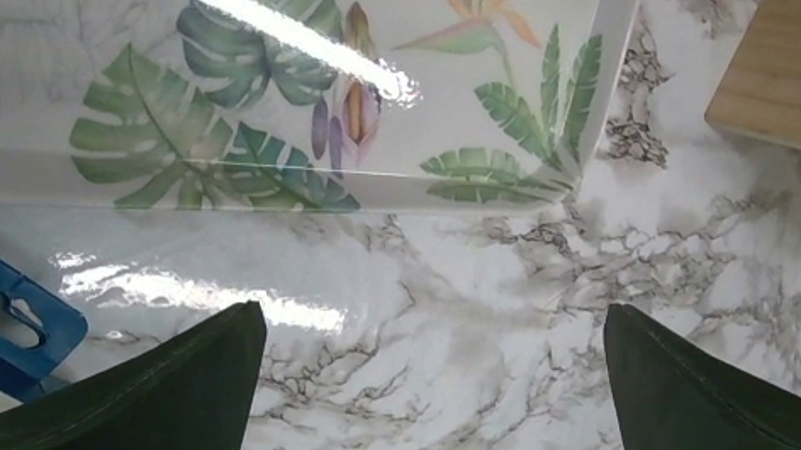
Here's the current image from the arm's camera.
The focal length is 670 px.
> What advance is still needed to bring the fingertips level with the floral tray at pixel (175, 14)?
approx. 9.6 centimeters
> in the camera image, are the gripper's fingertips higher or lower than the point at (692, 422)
higher
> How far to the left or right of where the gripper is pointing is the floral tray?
7.9 centimeters to the left
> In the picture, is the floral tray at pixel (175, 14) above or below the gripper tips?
above
